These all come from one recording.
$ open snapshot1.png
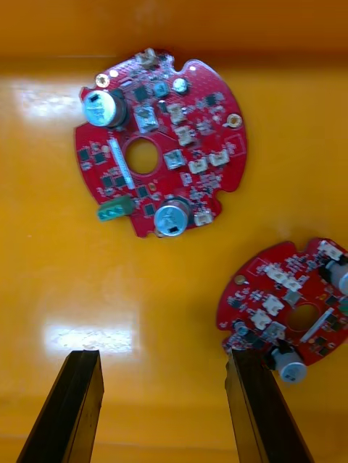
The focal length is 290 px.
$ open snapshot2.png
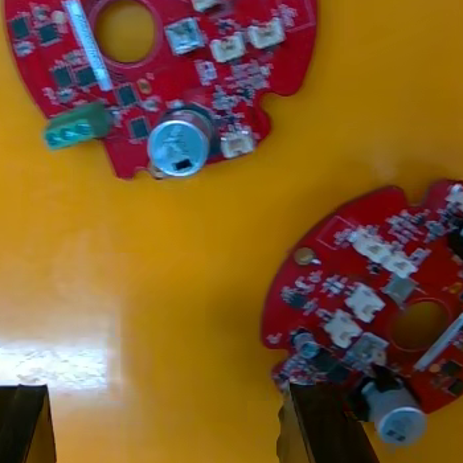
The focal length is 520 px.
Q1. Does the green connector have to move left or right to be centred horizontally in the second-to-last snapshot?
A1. Right

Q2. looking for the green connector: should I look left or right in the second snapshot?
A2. Left

